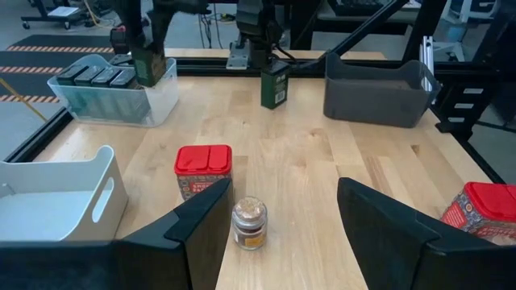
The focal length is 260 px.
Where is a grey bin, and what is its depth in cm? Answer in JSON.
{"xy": [375, 96], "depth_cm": 46.2}
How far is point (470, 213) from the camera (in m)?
0.27
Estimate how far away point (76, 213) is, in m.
0.34
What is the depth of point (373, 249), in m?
0.08
